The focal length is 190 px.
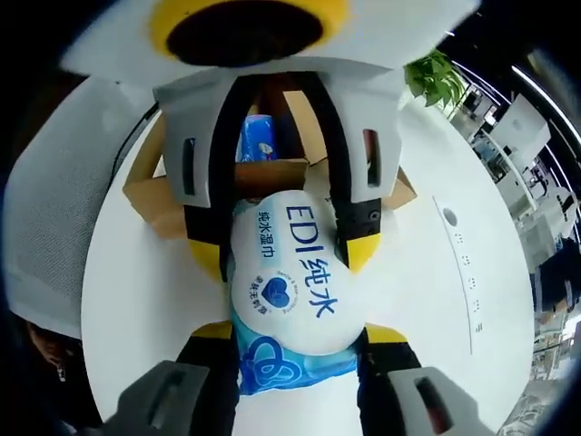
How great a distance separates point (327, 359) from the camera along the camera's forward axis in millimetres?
84

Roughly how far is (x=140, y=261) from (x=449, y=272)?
41.2cm

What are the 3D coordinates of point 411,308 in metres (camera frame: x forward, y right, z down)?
(0.187, 0.134, 0.089)

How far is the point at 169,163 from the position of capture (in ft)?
0.240

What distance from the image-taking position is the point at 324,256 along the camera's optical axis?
0.345 ft

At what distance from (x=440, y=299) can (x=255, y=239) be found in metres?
0.252

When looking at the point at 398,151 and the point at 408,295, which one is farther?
the point at 408,295

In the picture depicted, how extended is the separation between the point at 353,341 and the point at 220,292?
0.130 meters

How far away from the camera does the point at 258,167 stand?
0.129 m

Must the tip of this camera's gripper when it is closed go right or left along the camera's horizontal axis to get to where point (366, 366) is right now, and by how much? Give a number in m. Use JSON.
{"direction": "right", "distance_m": 0.018}

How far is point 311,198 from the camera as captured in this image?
123 millimetres

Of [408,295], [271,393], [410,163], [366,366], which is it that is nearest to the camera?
[366,366]

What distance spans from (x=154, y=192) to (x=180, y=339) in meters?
0.134

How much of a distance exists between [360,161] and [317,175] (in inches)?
3.02

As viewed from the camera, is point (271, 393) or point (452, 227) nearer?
point (271, 393)

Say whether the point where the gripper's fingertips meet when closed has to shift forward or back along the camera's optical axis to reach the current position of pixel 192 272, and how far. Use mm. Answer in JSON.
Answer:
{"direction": "forward", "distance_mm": 39}

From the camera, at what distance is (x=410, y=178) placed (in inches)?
11.62

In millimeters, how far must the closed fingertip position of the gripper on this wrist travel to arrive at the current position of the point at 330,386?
93

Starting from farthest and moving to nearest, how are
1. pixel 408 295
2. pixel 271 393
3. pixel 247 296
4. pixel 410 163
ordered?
pixel 410 163, pixel 408 295, pixel 271 393, pixel 247 296

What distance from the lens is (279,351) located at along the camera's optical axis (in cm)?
8.2

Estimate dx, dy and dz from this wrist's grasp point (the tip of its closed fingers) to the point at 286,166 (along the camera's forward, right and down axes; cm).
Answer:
(0.7, -2.1, -10.5)

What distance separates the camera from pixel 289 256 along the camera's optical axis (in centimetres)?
10.2

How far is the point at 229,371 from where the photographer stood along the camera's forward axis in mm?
63

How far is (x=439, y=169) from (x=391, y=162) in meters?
0.422

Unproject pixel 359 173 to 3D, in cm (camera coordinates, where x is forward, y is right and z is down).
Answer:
(7.5, 2.6, -2.5)

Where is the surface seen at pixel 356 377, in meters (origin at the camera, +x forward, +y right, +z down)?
(0.146, 0.057, 0.143)
